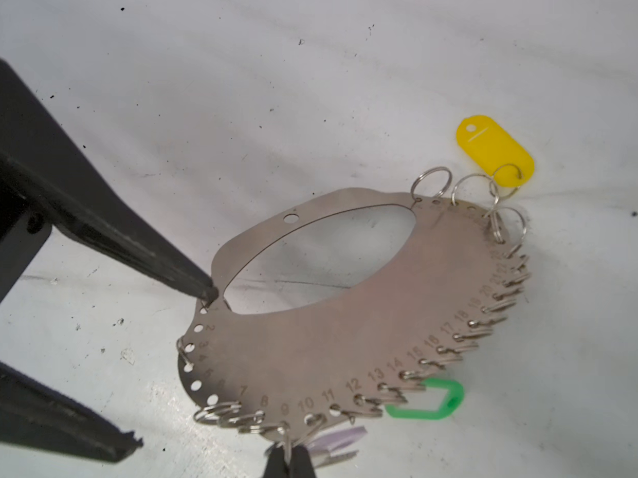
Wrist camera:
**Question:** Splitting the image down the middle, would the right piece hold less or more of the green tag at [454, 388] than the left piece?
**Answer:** more

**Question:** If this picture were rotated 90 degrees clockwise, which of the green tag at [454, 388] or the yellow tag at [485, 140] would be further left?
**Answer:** the green tag

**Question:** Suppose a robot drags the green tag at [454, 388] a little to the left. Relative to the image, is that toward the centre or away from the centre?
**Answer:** toward the centre

